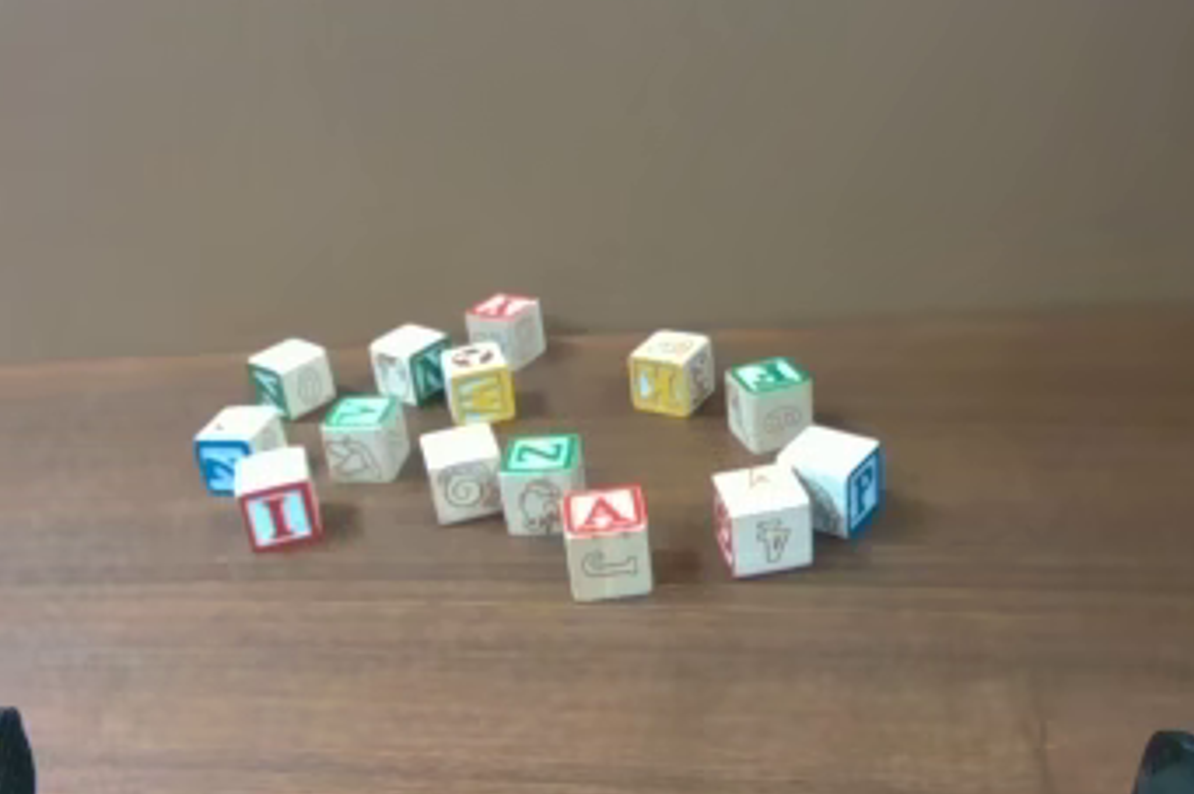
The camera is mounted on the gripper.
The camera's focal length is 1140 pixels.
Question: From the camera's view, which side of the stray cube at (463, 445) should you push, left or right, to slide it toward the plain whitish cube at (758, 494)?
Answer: Left.

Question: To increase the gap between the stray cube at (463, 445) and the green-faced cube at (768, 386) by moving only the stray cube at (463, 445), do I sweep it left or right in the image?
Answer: Left.

